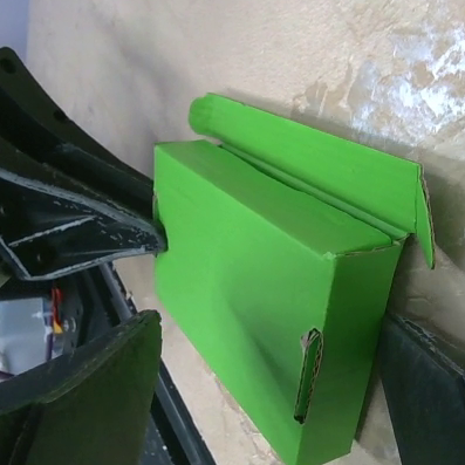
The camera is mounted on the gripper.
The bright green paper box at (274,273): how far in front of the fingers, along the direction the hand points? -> 0.005 m.
